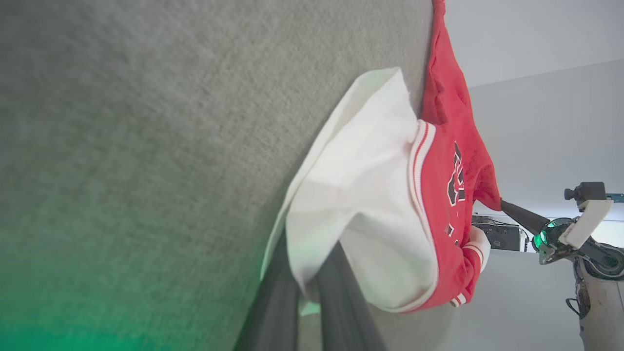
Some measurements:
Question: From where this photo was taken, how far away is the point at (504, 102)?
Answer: Approx. 66.2 centimetres

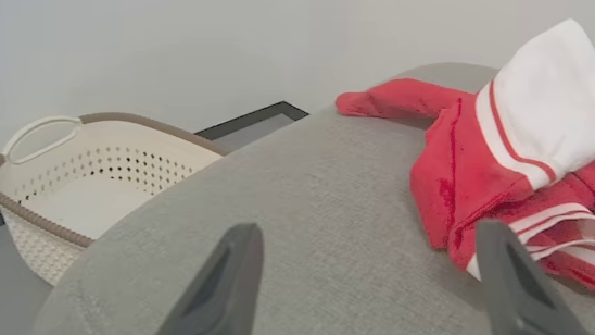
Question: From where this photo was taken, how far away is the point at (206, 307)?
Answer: Approx. 8.4 centimetres

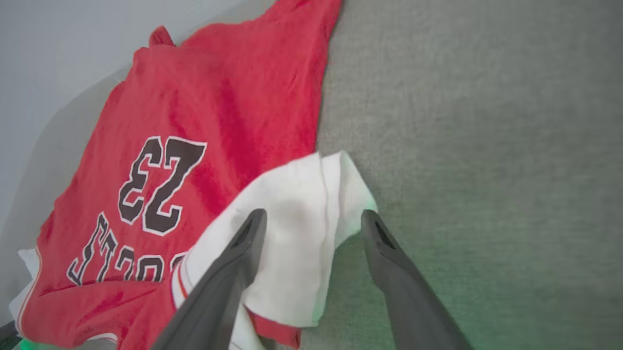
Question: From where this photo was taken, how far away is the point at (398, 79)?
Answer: Approx. 17.0 centimetres

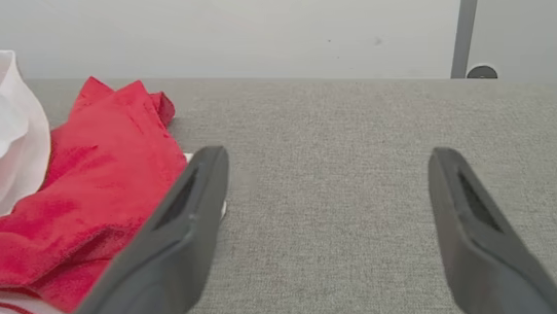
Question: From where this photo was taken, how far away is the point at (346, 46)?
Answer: Approx. 63.3 centimetres

